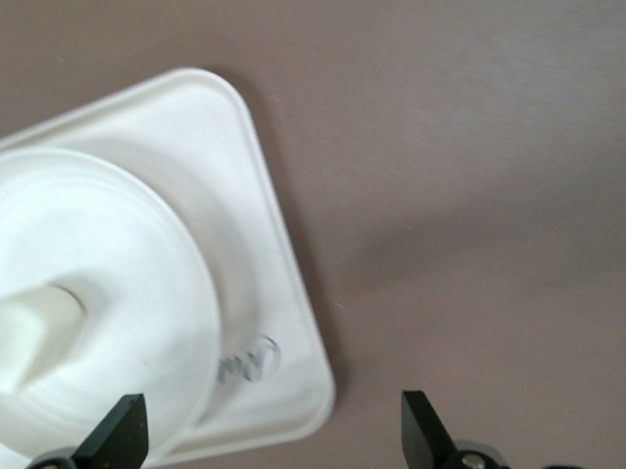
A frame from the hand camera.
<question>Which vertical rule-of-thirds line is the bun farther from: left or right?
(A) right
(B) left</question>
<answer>(A) right</answer>
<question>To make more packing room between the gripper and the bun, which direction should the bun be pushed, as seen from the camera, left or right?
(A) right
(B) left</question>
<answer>(B) left</answer>
